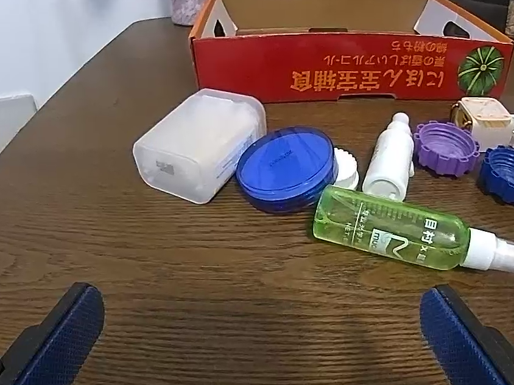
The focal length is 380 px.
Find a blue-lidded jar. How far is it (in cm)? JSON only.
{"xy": [285, 170], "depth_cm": 23.4}
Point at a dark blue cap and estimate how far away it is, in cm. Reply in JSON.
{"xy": [511, 176], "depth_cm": 23.0}
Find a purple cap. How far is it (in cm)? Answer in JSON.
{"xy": [447, 148], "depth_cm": 26.0}
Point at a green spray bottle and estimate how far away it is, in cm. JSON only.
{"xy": [420, 236], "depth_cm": 18.1}
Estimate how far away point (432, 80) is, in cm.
33.1
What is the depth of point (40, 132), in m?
0.343
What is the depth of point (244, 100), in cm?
27.5
